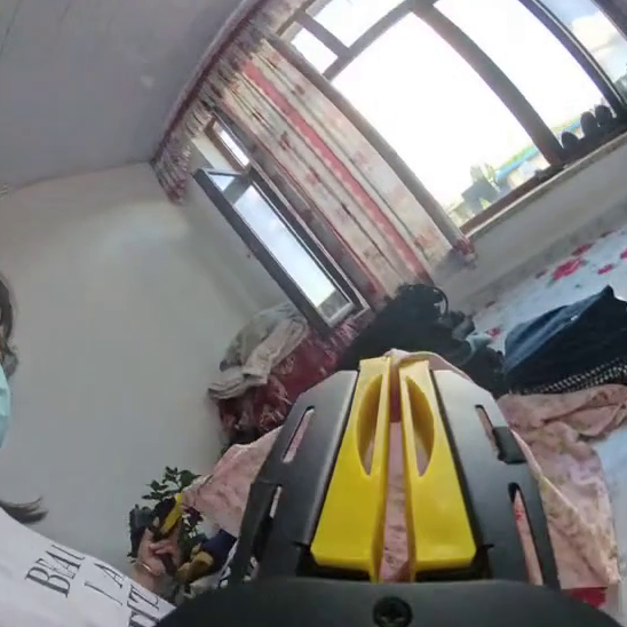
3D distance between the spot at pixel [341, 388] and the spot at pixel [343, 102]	8 feet
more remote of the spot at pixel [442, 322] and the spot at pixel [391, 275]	The spot at pixel [391, 275]
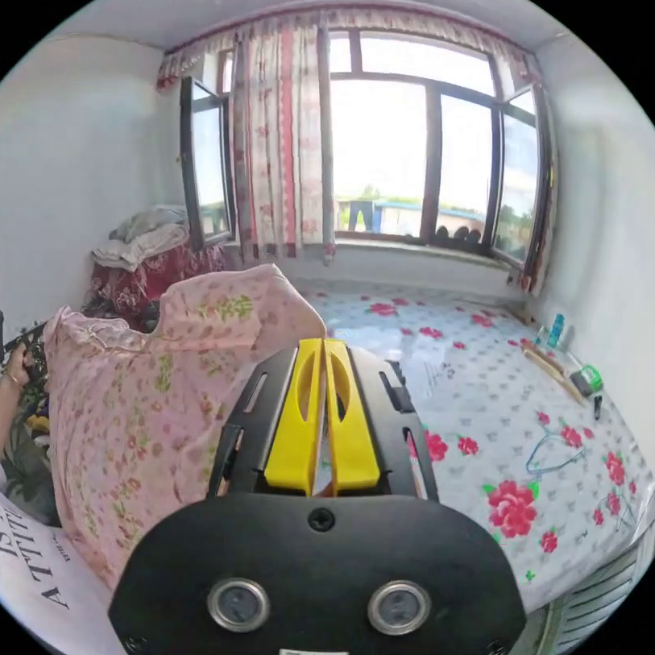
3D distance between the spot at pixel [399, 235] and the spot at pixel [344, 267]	2 feet
